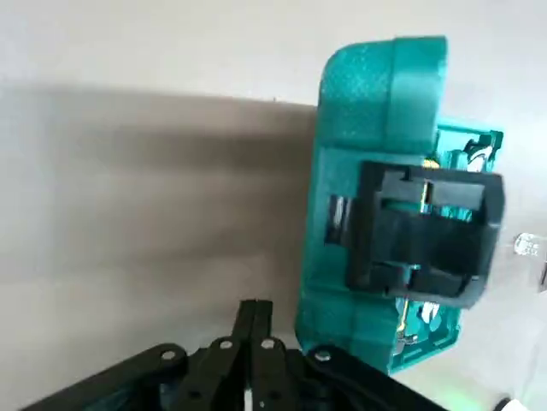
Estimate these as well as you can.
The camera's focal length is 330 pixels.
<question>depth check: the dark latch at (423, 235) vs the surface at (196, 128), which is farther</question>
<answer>surface at (196, 128)</answer>
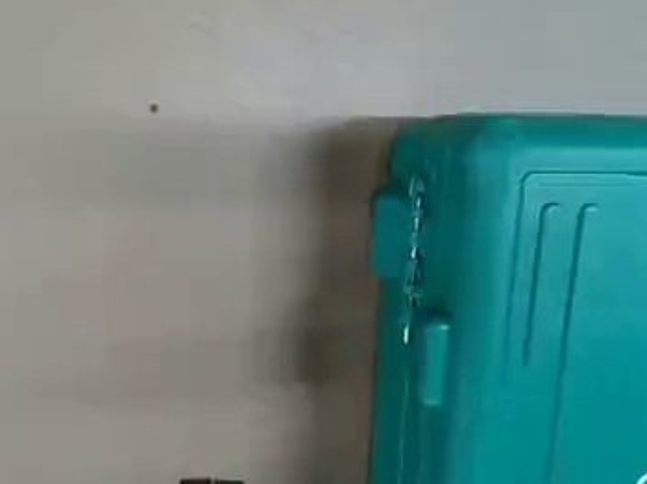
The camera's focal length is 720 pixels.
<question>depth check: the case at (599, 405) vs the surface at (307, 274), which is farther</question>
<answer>surface at (307, 274)</answer>
